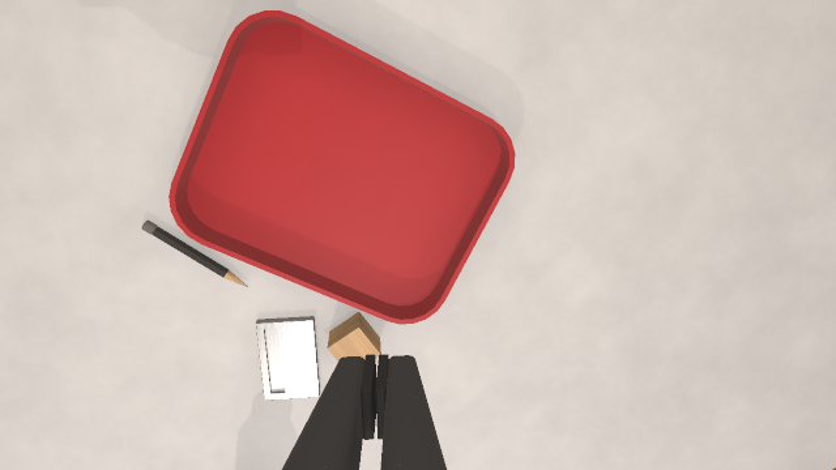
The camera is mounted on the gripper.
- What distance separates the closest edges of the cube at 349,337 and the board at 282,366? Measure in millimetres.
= 13
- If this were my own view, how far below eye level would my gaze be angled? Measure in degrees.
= 73
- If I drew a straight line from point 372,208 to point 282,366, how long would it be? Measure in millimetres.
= 169
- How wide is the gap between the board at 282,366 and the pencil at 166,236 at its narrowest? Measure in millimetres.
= 33
